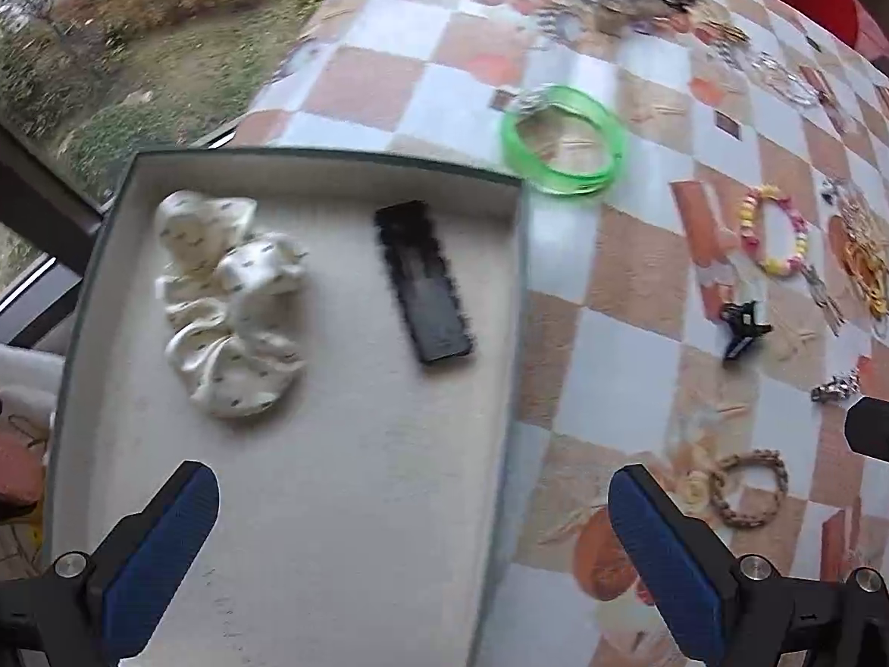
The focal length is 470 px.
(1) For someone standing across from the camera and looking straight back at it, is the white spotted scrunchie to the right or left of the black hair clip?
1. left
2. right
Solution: 2
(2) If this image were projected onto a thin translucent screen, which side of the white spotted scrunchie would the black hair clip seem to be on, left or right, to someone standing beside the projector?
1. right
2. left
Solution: 1
